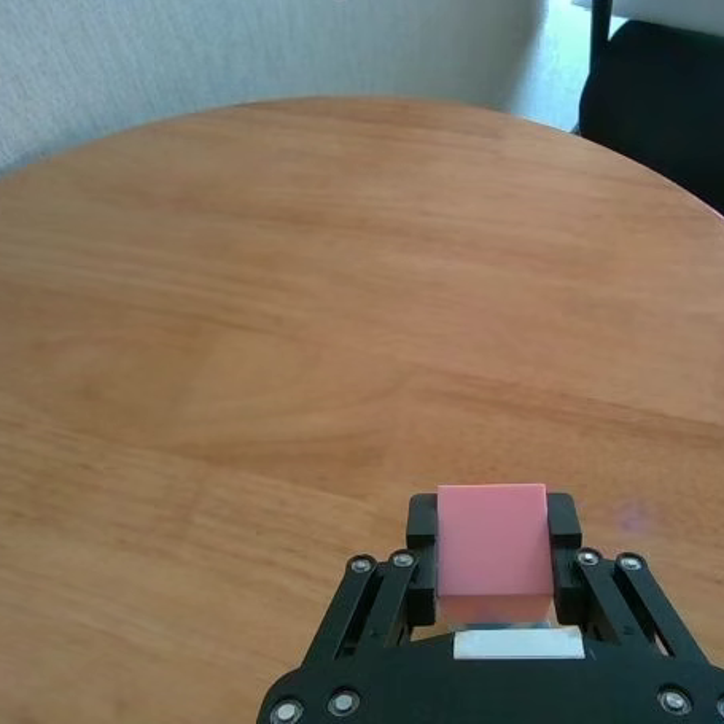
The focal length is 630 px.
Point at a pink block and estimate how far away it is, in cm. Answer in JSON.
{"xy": [494, 525], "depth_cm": 16.5}
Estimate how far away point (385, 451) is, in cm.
28.7
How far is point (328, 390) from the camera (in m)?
0.308
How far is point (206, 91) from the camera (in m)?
0.557
